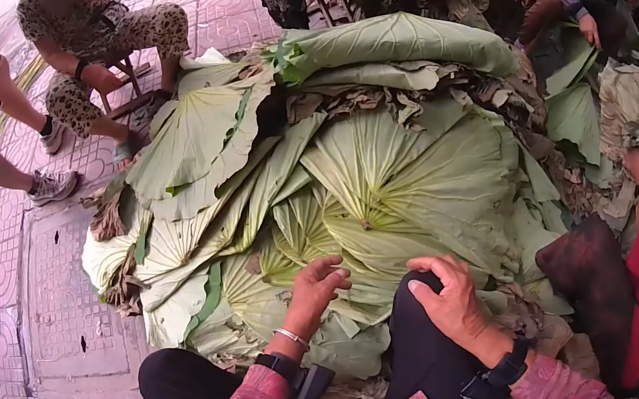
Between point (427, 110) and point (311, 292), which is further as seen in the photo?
point (427, 110)

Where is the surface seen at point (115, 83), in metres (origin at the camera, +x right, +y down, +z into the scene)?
(-0.679, -0.390, 0.897)

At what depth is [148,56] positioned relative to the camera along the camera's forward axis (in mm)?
1315

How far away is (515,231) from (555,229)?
0.309 metres

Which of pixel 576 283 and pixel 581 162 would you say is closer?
pixel 576 283

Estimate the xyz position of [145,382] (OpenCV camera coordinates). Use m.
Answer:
(-0.261, 0.267, 0.384)

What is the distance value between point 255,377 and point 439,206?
47.4 cm

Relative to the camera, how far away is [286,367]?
37.1cm

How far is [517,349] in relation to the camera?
0.314 m

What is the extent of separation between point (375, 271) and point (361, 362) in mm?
234

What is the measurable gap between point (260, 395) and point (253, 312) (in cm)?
35.6

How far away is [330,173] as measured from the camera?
675 millimetres

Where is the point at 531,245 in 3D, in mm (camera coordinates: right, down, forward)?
(551, 116, 724)

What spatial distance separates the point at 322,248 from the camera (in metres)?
0.671

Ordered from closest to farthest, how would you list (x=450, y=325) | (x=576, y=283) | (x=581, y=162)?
(x=450, y=325) → (x=576, y=283) → (x=581, y=162)

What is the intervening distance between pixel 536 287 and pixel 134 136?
137.4 centimetres

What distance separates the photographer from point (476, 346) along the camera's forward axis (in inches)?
13.03

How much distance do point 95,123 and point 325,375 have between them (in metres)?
1.014

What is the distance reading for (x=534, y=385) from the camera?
28.3cm

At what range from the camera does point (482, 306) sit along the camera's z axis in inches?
20.62

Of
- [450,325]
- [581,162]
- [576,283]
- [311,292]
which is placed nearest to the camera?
[450,325]

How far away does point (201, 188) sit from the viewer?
2.474ft
